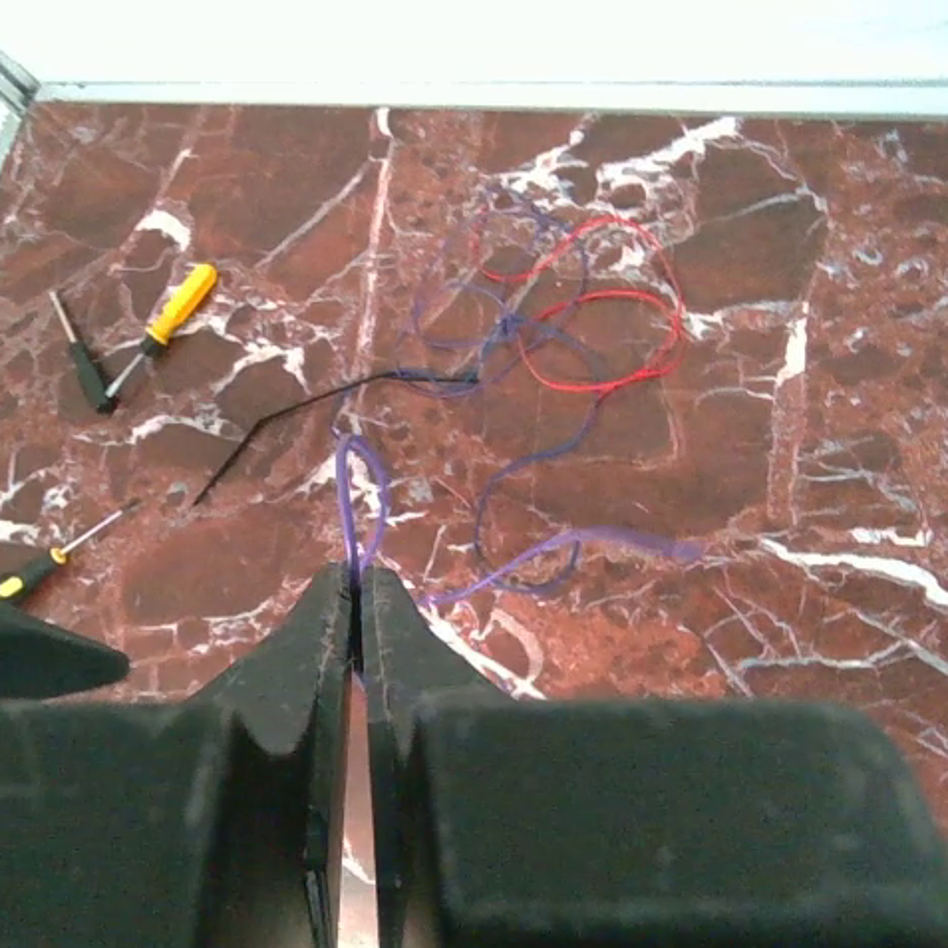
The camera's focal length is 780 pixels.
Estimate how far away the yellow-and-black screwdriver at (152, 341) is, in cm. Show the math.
Physical span: about 13.3 cm
Opposite edges: (109, 397), (211, 265)
Apparent span = sqrt((211 - 109)^2 + (397 - 265)^2) = 167 px
Distance from the camera = focal length * physical span / apparent span = 780 * 13.3 / 167 = 62.1 cm
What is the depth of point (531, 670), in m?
0.459
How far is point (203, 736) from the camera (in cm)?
3.4
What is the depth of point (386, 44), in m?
0.586
